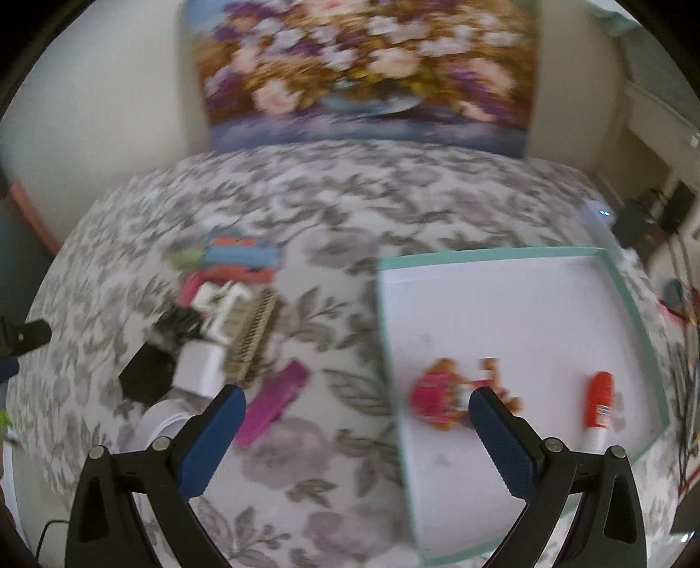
Between the spot at column 431, row 351 and the pink monkey toy @ column 438, row 398, how far is it, in cm? The distance is about 5.8 cm.
How long would a straight line from the floral tablecloth @ column 333, row 441 to the spot at column 565, row 452 be, in cm? It's about 15.3 cm.
Checking: how far is the pink monkey toy @ column 438, row 398 from my camera right now, in cm? Close to 14.9 cm.
